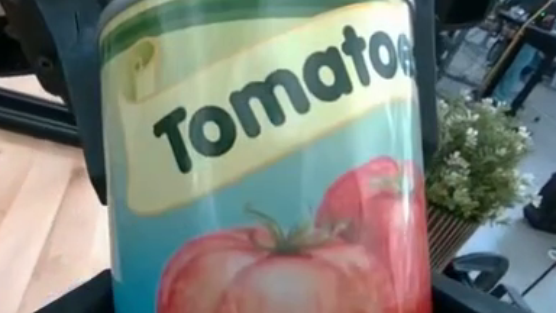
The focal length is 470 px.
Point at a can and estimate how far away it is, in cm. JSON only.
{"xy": [261, 113], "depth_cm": 7.5}
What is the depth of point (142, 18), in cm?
8.0
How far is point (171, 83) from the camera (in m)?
0.08
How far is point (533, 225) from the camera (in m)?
2.93
